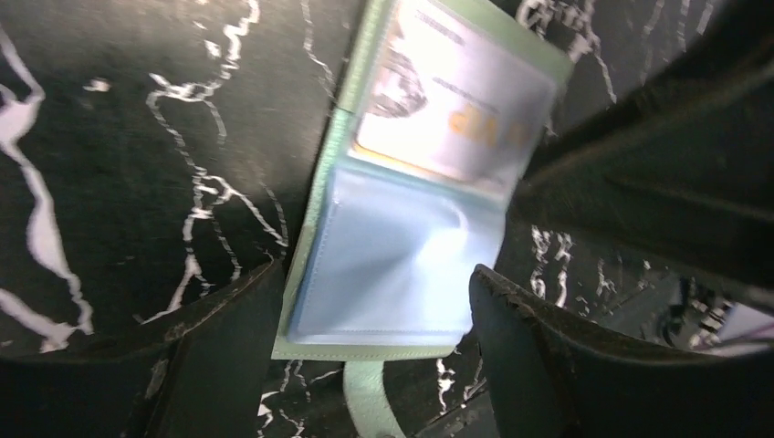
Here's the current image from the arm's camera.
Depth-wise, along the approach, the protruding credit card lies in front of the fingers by 5.7 centimeters.
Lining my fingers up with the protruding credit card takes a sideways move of 3.5 centimeters right.
